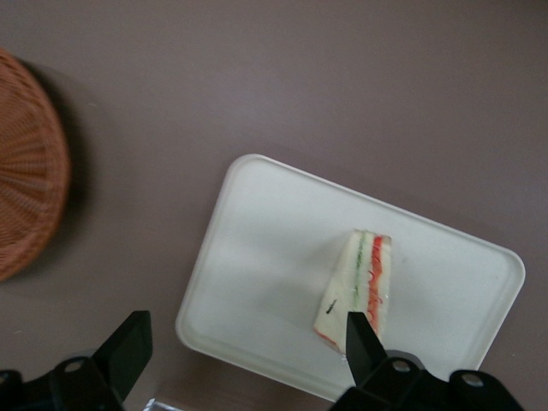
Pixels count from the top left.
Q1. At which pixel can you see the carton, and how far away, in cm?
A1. I can't spot any carton.

